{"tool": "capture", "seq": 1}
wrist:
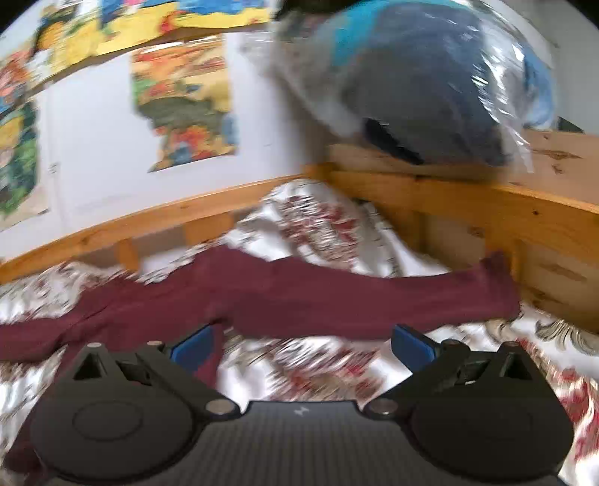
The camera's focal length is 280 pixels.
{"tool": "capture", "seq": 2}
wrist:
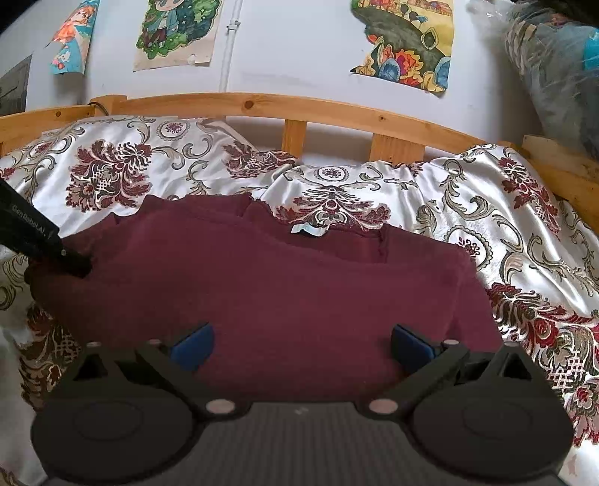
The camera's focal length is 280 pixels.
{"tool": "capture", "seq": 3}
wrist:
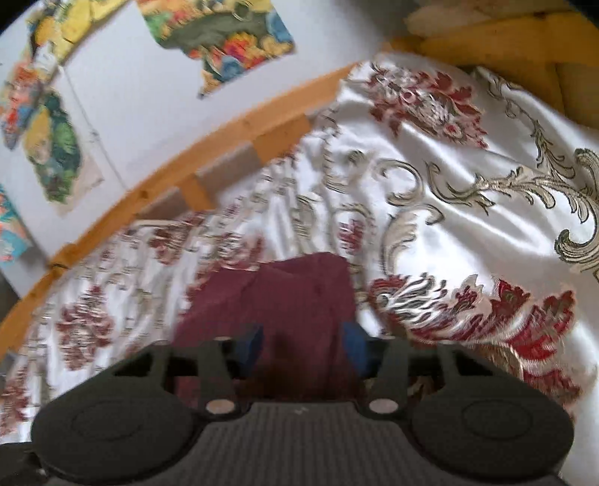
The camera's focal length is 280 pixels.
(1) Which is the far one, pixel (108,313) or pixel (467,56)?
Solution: pixel (108,313)
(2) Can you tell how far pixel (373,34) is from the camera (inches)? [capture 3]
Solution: 17.0
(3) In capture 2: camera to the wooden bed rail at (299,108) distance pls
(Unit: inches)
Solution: 20.5
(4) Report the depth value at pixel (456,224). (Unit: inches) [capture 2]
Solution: 13.1
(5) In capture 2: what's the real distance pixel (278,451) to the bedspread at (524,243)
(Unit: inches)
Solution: 15.2
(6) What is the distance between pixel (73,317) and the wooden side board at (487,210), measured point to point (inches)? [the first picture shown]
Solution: 30.1
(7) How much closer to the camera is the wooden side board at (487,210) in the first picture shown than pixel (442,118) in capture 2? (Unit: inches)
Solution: 10.4
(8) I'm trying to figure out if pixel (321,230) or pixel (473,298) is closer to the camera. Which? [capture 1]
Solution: pixel (473,298)
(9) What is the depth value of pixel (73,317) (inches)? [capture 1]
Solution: 17.3
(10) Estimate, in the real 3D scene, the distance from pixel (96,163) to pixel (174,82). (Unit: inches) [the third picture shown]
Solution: 12.1
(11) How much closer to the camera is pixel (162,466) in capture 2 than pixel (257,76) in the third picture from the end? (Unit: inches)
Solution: 23.0
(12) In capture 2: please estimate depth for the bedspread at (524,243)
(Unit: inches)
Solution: 11.1
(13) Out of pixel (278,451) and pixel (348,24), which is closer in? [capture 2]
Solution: pixel (278,451)
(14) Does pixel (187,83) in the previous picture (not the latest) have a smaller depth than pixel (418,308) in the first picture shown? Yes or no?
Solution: no
